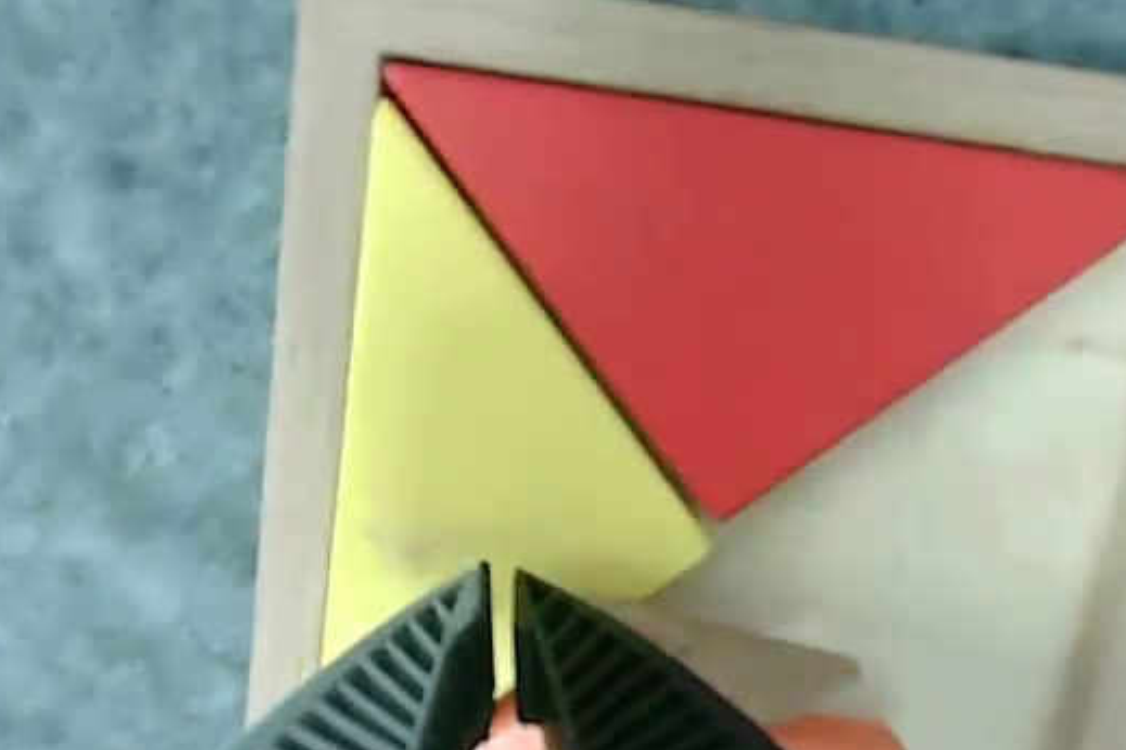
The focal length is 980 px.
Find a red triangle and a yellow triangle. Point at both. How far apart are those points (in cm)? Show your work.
Red triangle: at (762, 276), depth ≈ 11.9 cm
Yellow triangle: at (489, 449), depth ≈ 12.5 cm
Offset in the image plane ≈ 4.0 cm
Depth offset = 12.5 − 11.9 = 0.6 cm
Total distance = √(offset in the image plane² + depth offset²) = √(4.0² + 0.6²) = 4.0 cm
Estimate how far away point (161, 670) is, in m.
0.143
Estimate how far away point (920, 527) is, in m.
0.133
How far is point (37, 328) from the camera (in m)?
0.133
